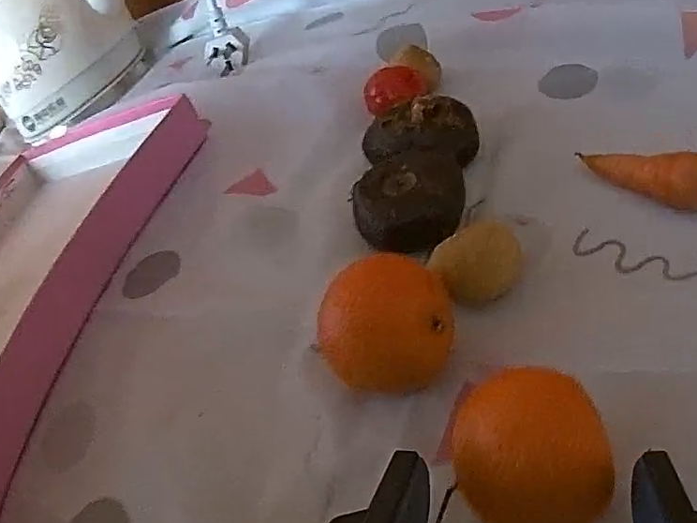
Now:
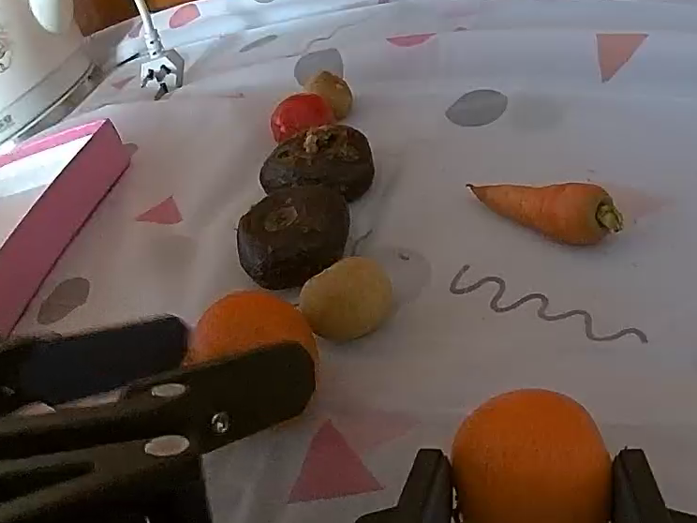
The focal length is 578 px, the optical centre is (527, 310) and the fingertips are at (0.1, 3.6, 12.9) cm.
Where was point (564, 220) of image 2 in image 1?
[680, 187]
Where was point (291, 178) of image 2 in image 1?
[398, 147]
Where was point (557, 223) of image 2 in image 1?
[673, 190]
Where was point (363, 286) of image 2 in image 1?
[493, 248]
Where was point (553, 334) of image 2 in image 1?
[678, 293]
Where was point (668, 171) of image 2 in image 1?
out of view
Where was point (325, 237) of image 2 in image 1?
[446, 202]
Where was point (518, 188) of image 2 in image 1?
[630, 157]
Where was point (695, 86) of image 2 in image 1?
out of view
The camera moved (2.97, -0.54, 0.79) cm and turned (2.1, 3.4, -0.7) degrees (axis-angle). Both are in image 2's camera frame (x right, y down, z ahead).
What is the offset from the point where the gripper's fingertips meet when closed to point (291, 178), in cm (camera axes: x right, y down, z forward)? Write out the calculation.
In image 1: (398, 147)
Lens distortion: too large to triangulate
Estimated depth ≈ 20.9 cm
Right of the camera ≈ -9.3 cm
Down from the camera ≈ -5.2 cm
From the fingertips = (right, down, depth) - fingertips = (-9.3, -5.2, 20.9) - (0.1, 3.6, 12.9) = (-9.4, -8.8, 8.0) cm
If I closed now, would that point be between the fingertips? no
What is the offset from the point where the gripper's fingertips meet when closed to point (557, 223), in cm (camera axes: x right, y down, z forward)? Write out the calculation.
In image 1: (673, 190)
Lens distortion: small
Corrected for the turn = (673, 190) rotated by (-2.1, -3.4, 0.7) degrees = (637, 215)
Parallax in x = 637 - 557 = 80 px
Pixels from centre = 637 - 527 = 110 px
Depth = (focal length × move right - pixels from centre × move ahead) / parallax = (578 × 2.97 - 110 × 0.79) / 80 = (1716.66 - 86.9) / 80 = 1629.76 / 80 = 20.4 cm
Right of the camera = (x - centre x) × depth / focal length = (557 - 527) × 20.4 / 578 = 1.1 cm
Down from the camera = (y - centre y) × depth / focal length = (223 - 310) × 20.4 / 578 = -3.1 cm
From the fingertips = (right, down, depth) - fingertips = (1.1, -3.1, 20.4) - (0.1, 3.6, 12.9) = (1.0, -6.7, 7.5) cm
If I closed now, would that point be between the fingertips? no
